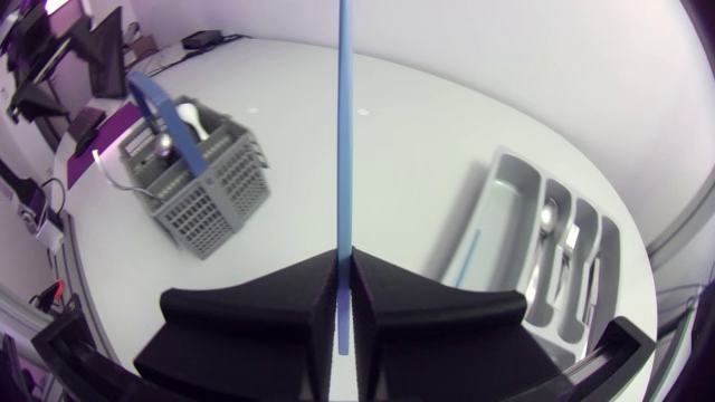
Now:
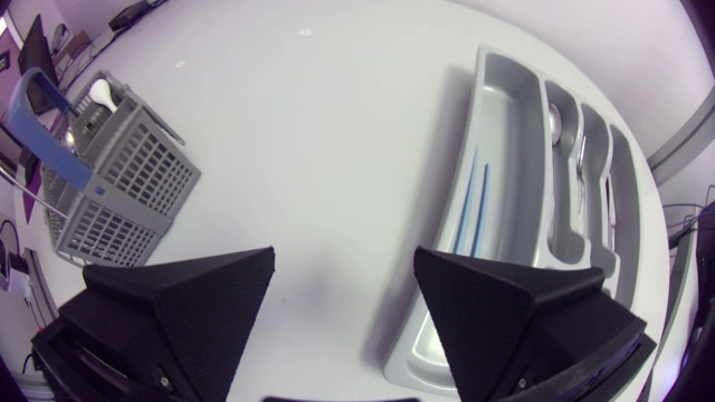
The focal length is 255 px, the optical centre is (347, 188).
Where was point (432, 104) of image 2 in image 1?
[453, 193]
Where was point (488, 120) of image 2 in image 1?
[495, 210]
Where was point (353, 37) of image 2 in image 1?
[402, 126]
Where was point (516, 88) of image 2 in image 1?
[524, 184]
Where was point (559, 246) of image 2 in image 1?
[534, 314]
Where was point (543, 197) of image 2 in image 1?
[521, 272]
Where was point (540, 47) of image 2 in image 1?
[559, 144]
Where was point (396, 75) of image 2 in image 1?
[429, 165]
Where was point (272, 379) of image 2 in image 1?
hidden
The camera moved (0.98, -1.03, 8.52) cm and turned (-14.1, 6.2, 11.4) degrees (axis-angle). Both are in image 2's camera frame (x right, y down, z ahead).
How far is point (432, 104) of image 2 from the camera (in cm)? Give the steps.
In image 1: (453, 193)
Lens distortion: too large to triangulate
Depth by eye ≈ 27.4 cm
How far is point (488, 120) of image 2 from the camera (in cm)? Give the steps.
In image 1: (495, 210)
Lens distortion: too large to triangulate
Depth by eye ≈ 26.2 cm
